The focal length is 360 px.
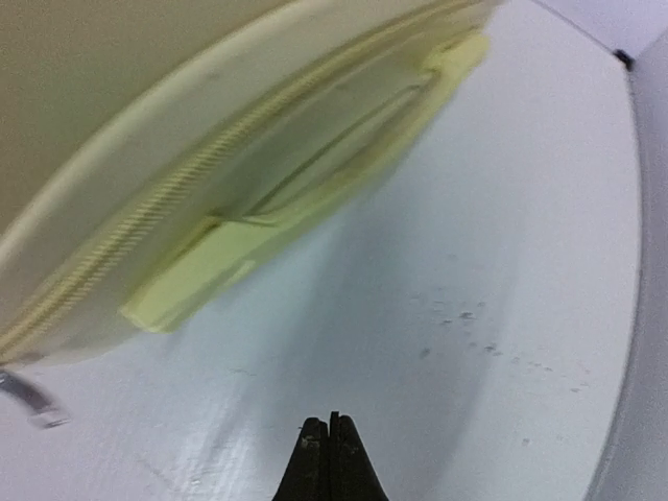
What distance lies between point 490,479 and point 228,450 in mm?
155

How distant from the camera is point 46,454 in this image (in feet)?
0.495

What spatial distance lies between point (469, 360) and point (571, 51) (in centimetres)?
35.4

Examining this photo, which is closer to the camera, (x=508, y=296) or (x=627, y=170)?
(x=508, y=296)

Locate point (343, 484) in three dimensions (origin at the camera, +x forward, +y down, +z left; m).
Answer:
(0.063, 0.047, -0.003)

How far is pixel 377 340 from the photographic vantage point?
19.1 centimetres

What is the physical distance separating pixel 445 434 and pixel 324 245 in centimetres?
13.0

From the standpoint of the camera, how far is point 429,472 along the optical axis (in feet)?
0.564

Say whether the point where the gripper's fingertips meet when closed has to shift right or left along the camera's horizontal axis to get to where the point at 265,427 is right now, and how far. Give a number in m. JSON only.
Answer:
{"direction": "left", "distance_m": 0.033}

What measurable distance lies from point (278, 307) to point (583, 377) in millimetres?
210

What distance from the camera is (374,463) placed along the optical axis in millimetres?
172

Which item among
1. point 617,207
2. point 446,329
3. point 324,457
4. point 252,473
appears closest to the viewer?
point 324,457

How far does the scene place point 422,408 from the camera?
0.182 meters

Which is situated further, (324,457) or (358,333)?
(358,333)

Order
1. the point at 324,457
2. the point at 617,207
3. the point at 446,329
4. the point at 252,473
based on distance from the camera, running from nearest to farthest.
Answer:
the point at 324,457 < the point at 252,473 < the point at 446,329 < the point at 617,207

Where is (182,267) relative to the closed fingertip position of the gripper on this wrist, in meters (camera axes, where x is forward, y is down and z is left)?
(0.001, -0.047, 0.041)

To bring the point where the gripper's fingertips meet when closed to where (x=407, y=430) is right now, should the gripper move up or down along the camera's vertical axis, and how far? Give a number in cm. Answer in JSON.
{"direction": "down", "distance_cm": 4.7}

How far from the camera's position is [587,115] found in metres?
0.261

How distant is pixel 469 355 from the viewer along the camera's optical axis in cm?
19.2

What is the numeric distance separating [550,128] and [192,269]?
0.955ft

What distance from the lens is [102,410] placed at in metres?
0.165

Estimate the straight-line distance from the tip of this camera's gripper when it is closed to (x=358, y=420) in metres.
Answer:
0.094

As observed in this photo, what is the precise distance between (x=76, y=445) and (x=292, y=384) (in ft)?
0.461

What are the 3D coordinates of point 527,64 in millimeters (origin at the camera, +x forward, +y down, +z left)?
(269, -176, -188)

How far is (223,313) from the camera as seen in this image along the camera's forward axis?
188mm

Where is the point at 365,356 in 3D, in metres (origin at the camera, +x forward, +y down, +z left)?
(0.188, 0.056, -0.021)

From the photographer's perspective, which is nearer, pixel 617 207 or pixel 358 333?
pixel 358 333
